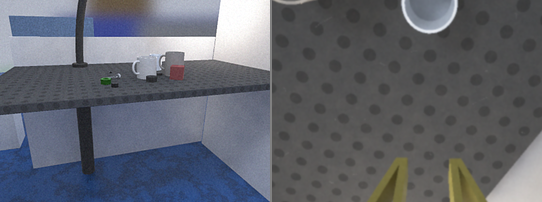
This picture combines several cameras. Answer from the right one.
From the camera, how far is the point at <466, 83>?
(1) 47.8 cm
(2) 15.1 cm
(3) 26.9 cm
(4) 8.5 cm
1
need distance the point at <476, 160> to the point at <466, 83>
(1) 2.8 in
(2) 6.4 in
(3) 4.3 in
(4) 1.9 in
2
